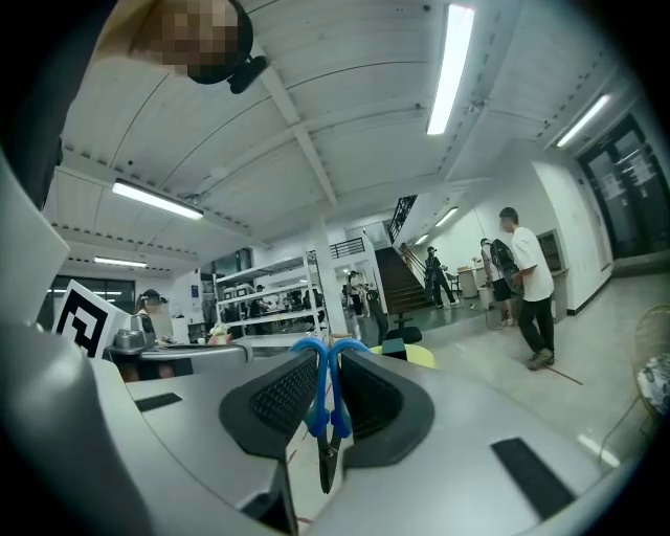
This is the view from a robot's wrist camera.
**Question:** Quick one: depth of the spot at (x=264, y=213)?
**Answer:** 2.57 meters

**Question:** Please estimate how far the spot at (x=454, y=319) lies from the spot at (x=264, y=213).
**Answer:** 3.78 meters

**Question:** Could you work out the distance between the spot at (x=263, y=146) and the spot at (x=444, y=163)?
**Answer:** 2.60 meters

